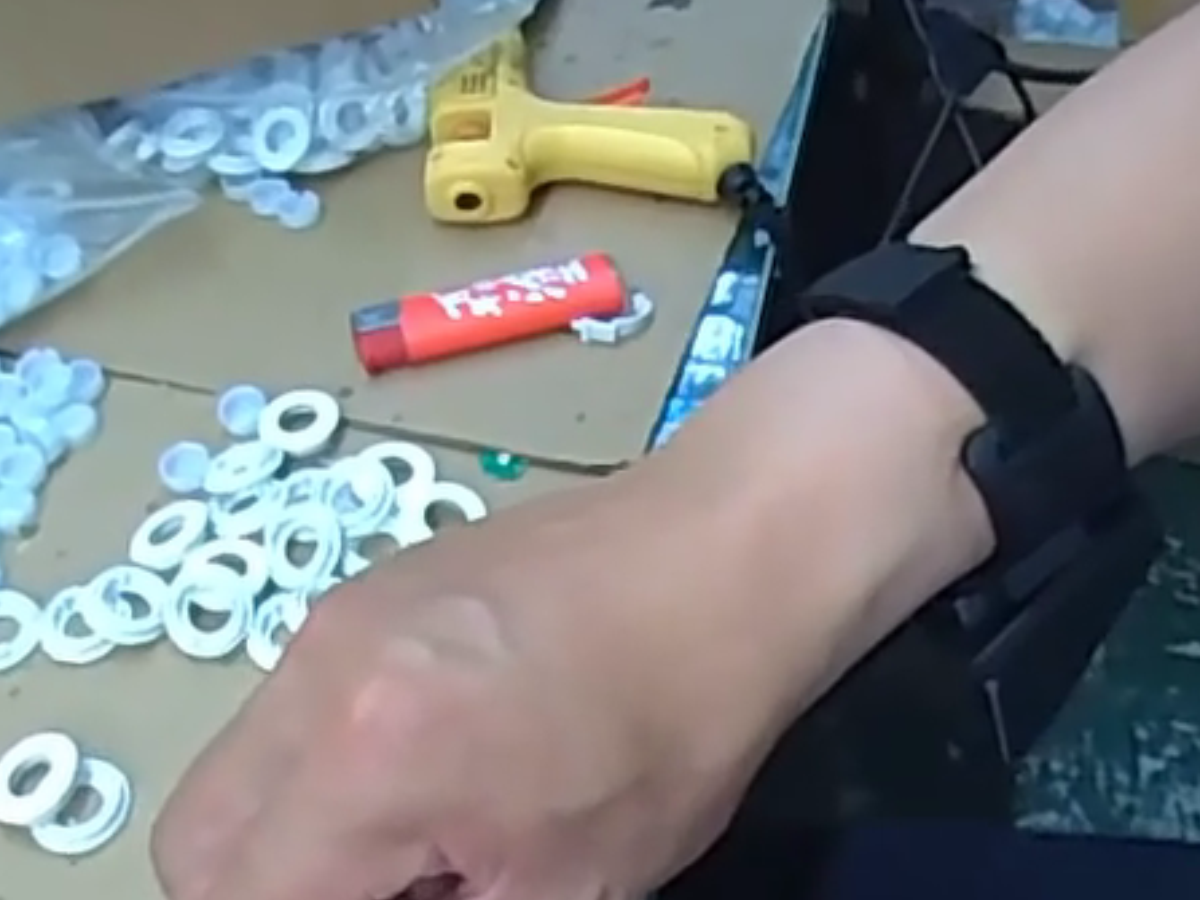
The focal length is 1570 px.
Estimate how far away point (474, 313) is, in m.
0.467
